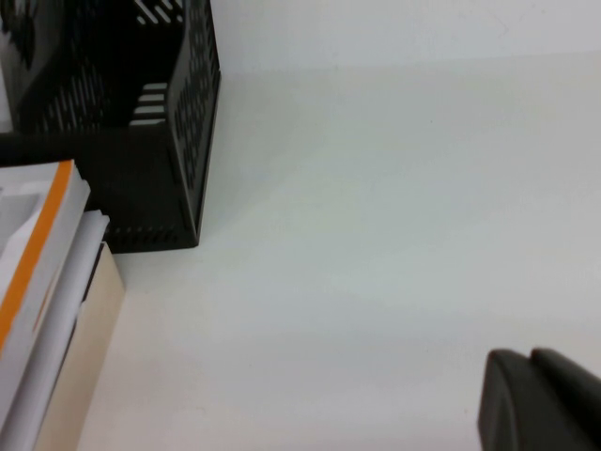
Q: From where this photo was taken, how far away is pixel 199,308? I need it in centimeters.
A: 36.2 cm.
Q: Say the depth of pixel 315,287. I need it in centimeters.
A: 36.9 cm.
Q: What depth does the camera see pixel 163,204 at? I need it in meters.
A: 0.365 m.
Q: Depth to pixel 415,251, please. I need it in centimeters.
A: 38.8 cm.
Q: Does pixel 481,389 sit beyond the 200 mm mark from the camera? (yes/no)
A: Yes.
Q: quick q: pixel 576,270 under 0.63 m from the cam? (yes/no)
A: Yes.
